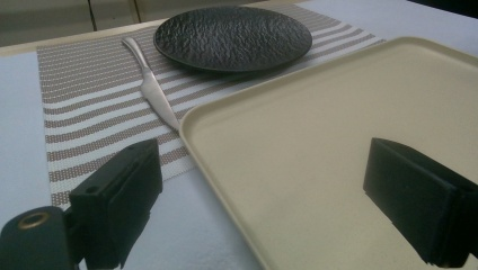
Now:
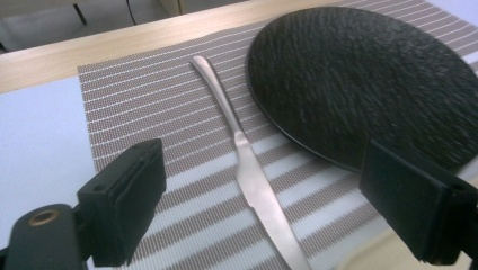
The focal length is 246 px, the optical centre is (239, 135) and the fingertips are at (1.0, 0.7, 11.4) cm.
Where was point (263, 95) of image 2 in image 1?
[163, 45]
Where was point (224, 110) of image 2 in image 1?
[139, 61]
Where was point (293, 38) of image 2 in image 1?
[195, 23]
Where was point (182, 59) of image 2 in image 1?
[116, 41]
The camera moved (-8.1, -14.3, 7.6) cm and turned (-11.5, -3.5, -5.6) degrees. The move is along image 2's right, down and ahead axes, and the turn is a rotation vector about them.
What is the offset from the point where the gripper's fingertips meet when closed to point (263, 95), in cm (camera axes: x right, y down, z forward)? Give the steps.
Same point in image 1: (163, 45)
Lens distortion: small
With the camera's turn undone = (163, 45) rotated by (11.5, 3.5, 5.6) degrees = (185, -21)
Shift in y = -21 - 95 = -116 px
Pixels from centre = -21 - 135 = -156 px
Depth = (focal length · move down - pixels from centre · move ahead) / shift = (246 · (-14.3) - (-156) · 7.6) / (-116) = (-3517.8 - (-1185.6)) / (-116) = -2332.2 / (-116) = 20.1 cm
Right of the camera = (x - centre x) · depth / focal length = (263 - 239) · 20.1 / 246 = 2.0 cm
Down from the camera = (y - centre y) · depth / focal length = (95 - 135) · 20.1 / 246 = -3.3 cm
From the fingertips = (right, down, depth) - fingertips = (2.0, -3.3, 20.1) - (1.0, 0.7, 11.4) = (1.0, -4.0, 8.7) cm
Between the fingers? no
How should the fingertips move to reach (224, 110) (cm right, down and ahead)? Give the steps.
Same point in image 1: (139, 61)
Lens distortion: small
With the camera's turn undone = (139, 61) rotated by (11.5, 3.5, 5.6) degrees = (159, -4)
Shift in y = -4 - 110 = -114 px
Pixels from centre = -4 - 135 = -139 px
Depth = (focal length · move down - pixels from centre · move ahead) / shift = (246 · (-14.3) - (-139) · 7.6) / (-114) = (-3517.8 - (-1056.4)) / (-114) = -2461.4 / (-114) = 21.6 cm
Right of the camera = (x - centre x) · depth / focal length = (224 - 239) · 21.6 / 246 = -1.3 cm
Down from the camera = (y - centre y) · depth / focal length = (110 - 135) · 21.6 / 246 = -2.2 cm
From the fingertips = (right, down, depth) - fingertips = (-1.3, -2.2, 21.6) - (1.0, 0.7, 11.4) = (-2.3, -2.9, 10.2) cm
Between the fingers? no
